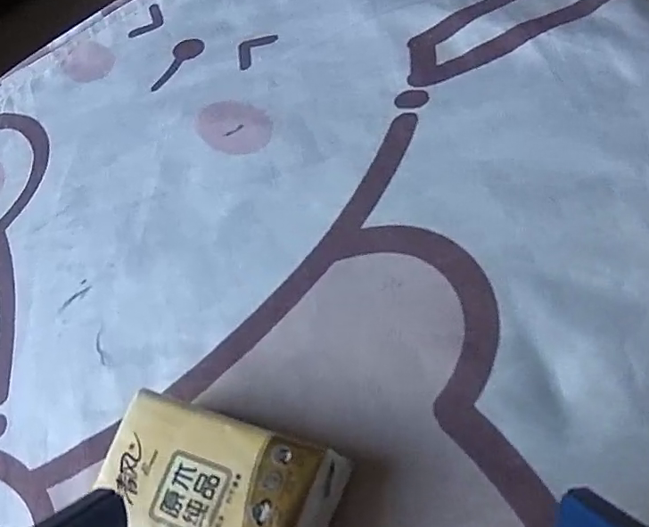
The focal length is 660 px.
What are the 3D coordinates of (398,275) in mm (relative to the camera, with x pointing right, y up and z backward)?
(25, -4, -229)

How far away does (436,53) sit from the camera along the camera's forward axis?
28.1 centimetres

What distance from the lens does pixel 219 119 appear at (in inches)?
11.93

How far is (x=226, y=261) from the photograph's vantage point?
0.843 feet

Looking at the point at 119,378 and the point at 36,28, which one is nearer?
the point at 119,378

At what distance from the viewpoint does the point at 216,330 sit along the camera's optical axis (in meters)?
0.242

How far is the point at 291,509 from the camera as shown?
0.172 meters

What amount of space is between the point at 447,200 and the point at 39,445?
0.186 metres

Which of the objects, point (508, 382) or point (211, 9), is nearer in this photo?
point (508, 382)

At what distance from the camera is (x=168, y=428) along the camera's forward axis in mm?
198

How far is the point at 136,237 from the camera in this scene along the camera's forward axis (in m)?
0.282

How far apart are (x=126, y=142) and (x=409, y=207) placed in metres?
0.158

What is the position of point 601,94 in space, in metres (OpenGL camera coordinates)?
(0.109, 0.069, -0.242)

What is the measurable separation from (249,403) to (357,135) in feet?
0.387

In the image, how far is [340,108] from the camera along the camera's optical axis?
0.281m

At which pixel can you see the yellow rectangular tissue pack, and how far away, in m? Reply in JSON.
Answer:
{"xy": [226, 501], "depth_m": 0.178}

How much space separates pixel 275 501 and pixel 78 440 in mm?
104

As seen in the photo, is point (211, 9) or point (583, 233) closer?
point (583, 233)
